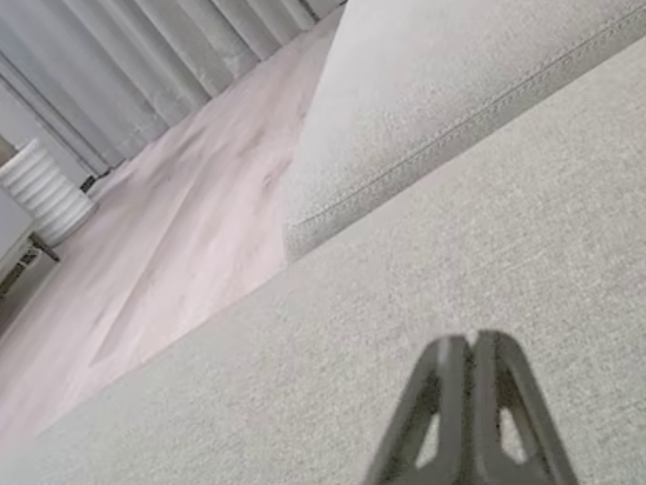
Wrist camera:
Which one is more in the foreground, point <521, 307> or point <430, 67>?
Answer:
point <521, 307>
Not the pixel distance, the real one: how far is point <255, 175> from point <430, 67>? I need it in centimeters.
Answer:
165.2 centimeters
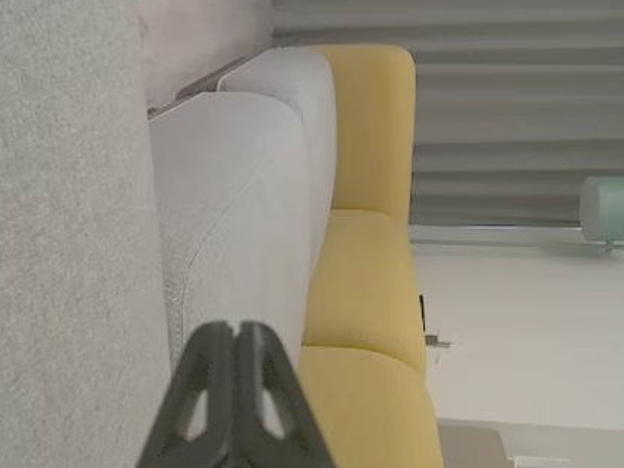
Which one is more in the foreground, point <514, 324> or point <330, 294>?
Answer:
point <330, 294>
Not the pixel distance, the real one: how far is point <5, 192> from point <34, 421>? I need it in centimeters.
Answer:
7.3 centimeters
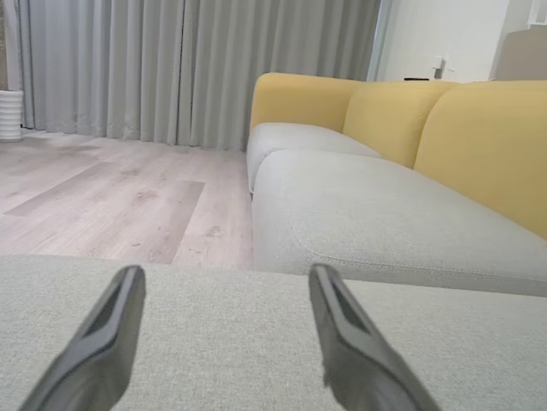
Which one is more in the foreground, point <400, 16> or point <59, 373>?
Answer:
point <59, 373>
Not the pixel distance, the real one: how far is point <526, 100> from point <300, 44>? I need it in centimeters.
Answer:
262.7 centimeters
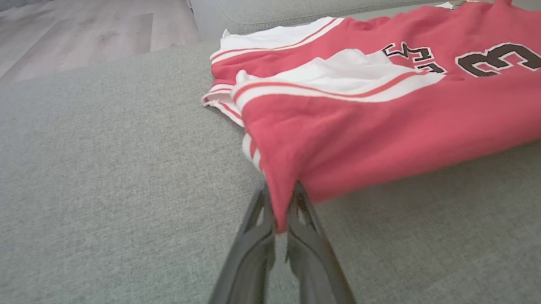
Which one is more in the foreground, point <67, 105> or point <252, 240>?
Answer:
point <252, 240>
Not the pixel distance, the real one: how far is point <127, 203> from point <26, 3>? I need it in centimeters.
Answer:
378.5 centimeters
